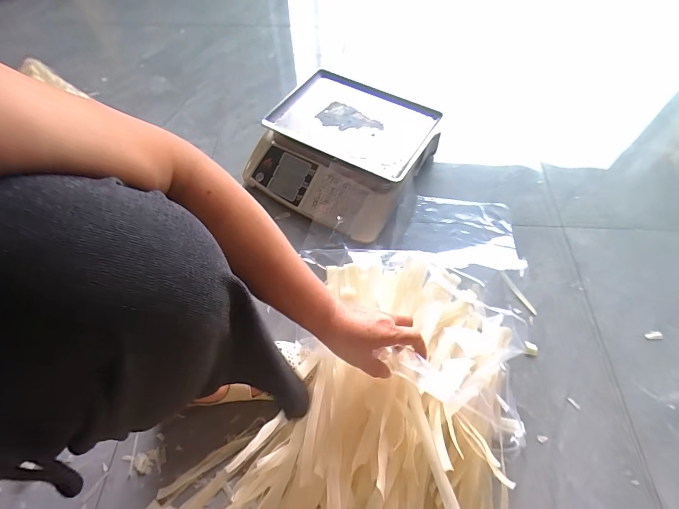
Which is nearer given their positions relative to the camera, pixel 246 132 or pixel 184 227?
pixel 184 227

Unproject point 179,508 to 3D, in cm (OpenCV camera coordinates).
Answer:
(-22.5, 35.7, 48.8)

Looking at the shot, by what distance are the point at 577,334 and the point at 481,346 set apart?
0.24 metres

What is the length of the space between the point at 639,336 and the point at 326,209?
61.7cm

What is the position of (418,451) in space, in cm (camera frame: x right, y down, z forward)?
(10.5, 26.2, 46.2)

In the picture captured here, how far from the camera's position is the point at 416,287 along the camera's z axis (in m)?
0.54

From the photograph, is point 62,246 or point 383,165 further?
point 383,165

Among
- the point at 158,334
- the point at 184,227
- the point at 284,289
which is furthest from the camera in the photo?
the point at 284,289

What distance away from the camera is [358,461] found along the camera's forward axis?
40.2 cm

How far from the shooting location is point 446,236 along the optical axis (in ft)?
2.40

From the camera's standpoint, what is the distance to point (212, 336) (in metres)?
0.23

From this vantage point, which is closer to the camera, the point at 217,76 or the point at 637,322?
the point at 637,322

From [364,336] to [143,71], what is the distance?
1107 mm

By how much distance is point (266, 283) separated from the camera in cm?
35.9

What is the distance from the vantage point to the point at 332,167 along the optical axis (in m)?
0.72

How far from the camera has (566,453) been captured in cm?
52.6

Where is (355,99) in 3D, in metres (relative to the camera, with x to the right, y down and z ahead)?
(0.037, -0.361, 0.809)

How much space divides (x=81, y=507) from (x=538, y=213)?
955 mm

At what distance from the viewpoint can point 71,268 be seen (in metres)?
0.16

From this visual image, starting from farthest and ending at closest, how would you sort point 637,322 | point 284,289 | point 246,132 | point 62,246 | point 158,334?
point 246,132 → point 637,322 → point 284,289 → point 158,334 → point 62,246

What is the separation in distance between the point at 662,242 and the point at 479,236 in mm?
376

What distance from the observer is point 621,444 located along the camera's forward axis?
20.98 inches

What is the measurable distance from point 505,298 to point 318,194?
405 millimetres
